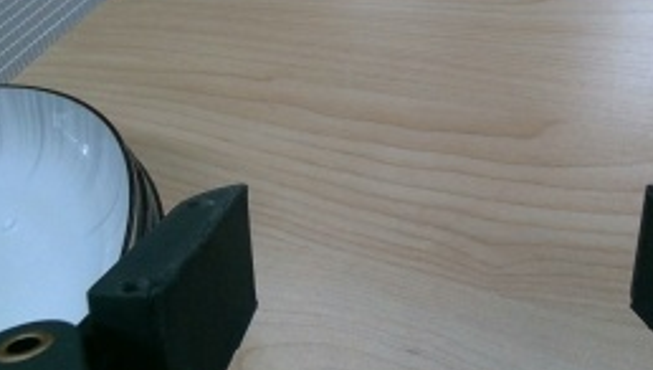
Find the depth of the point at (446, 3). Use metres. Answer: 0.286 m from the camera.
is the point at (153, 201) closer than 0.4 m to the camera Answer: Yes
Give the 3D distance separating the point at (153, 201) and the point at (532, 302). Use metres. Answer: About 0.124 m, straight-line.
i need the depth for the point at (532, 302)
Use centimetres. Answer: Maybe 16.8 cm.
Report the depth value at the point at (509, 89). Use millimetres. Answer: Approximately 232 mm.
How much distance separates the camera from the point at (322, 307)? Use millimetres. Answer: 184 mm or so.
